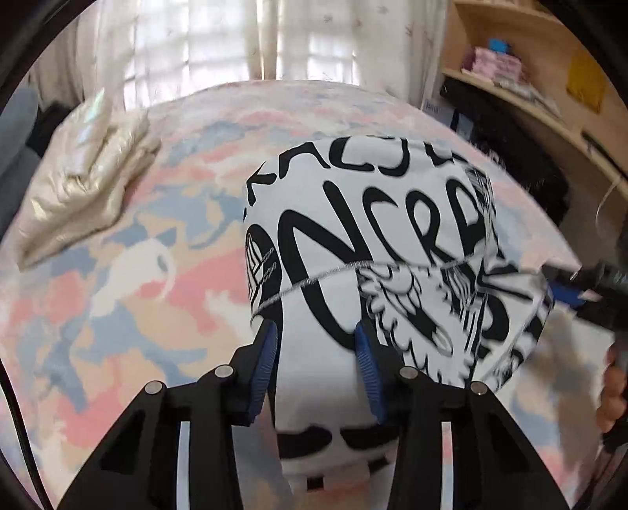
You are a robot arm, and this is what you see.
pixel (275, 68) distance from viewpoint = 919 mm
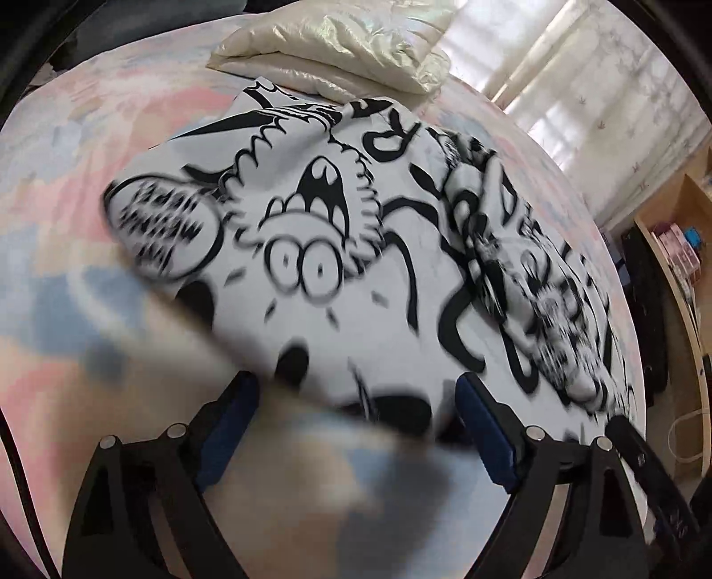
pixel (341, 322) distance from viewpoint = 108 mm
